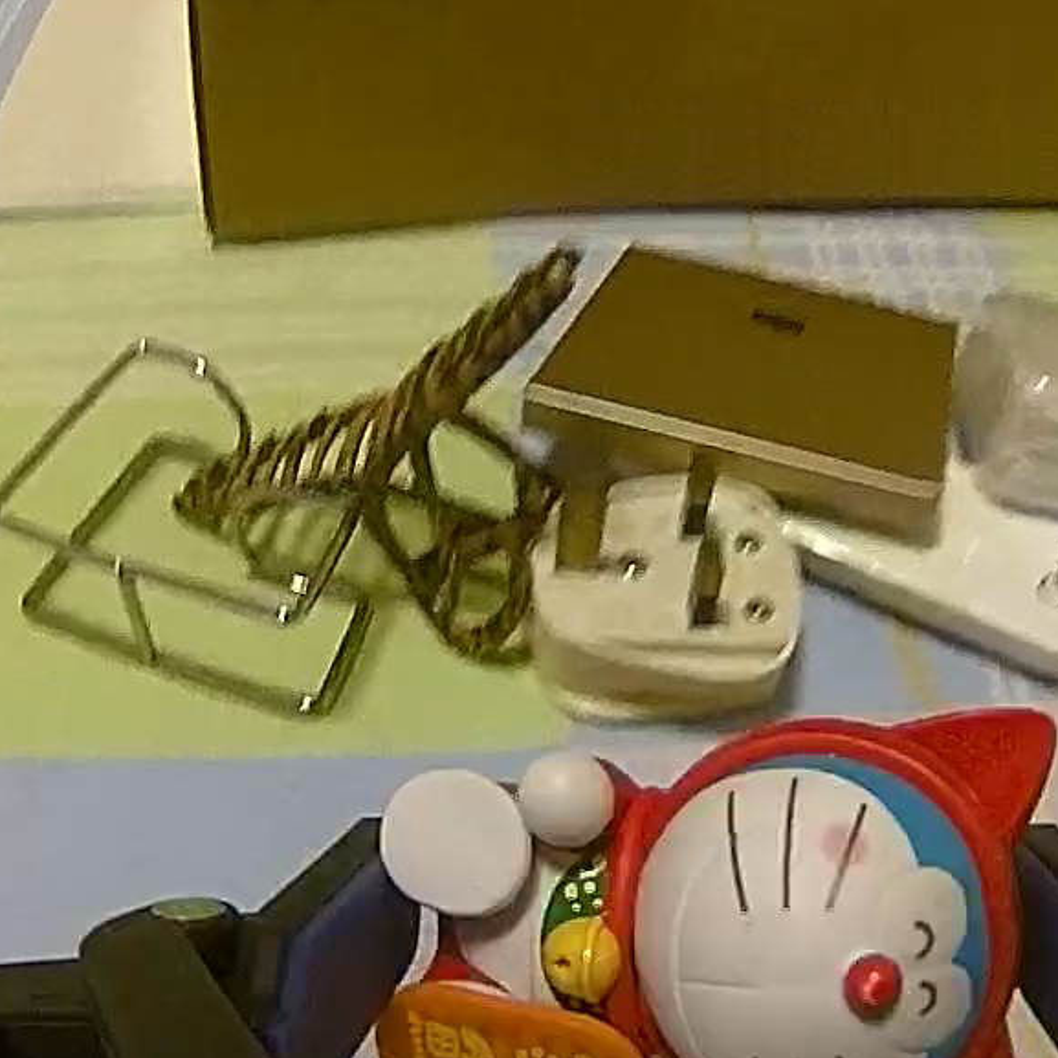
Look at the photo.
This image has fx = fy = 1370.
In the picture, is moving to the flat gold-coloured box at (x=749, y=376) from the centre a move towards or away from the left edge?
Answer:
Away from
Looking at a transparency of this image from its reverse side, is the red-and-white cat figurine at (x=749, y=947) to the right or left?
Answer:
Left
